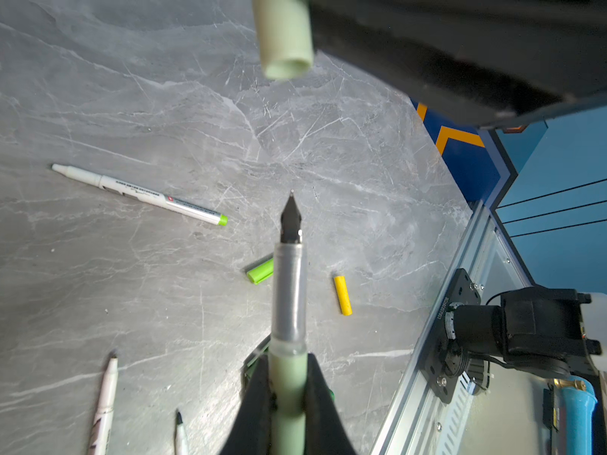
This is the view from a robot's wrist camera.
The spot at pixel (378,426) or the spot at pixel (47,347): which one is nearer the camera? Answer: The spot at pixel (47,347).
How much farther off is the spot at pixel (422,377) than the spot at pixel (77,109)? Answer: 16.6cm.
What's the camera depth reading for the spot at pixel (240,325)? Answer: 22.8cm.
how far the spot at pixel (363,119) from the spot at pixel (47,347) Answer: 43.0cm.
